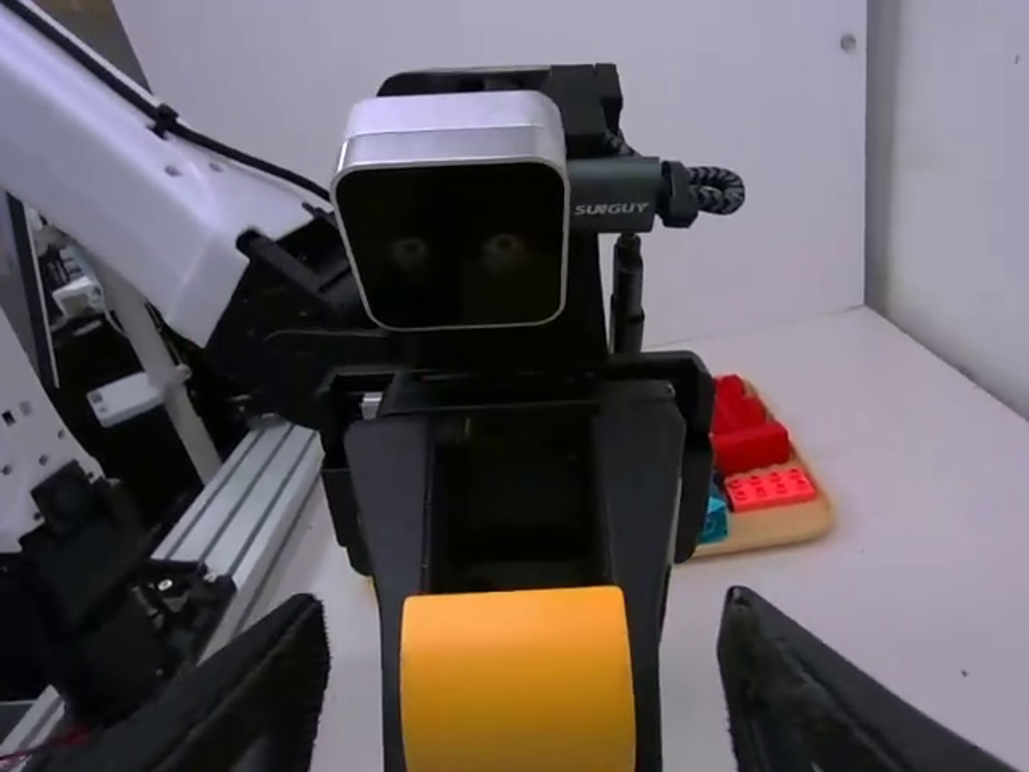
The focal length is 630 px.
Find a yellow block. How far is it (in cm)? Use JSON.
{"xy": [516, 679], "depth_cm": 9.0}
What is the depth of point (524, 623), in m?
0.094
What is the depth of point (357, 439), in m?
0.138
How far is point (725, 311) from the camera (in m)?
0.809
